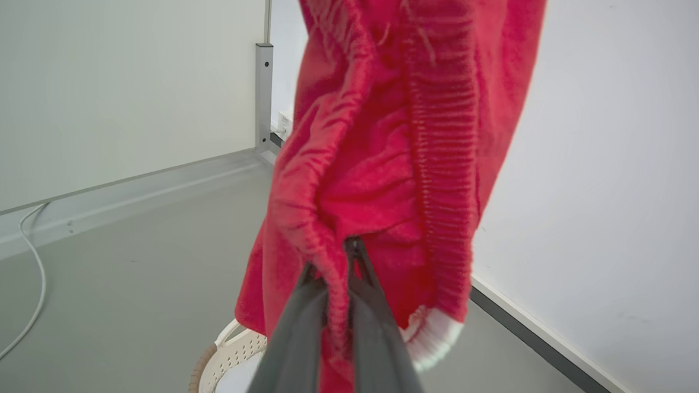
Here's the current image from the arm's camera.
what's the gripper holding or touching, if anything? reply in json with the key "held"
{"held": "red fabric"}
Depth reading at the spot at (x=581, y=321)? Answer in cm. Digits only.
55.9
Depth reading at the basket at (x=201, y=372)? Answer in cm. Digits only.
34.4
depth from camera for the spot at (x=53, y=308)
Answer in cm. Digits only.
49.7
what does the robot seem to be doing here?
picking up or moving a piece of clothing
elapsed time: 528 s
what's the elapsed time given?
528 s
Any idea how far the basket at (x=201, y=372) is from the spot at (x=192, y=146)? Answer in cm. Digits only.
59.6
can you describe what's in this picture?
a dark gripper holds up a bunched piece of red fabric with a bit of white trim, with a light woven basket below it on a grey floor and white walls around.
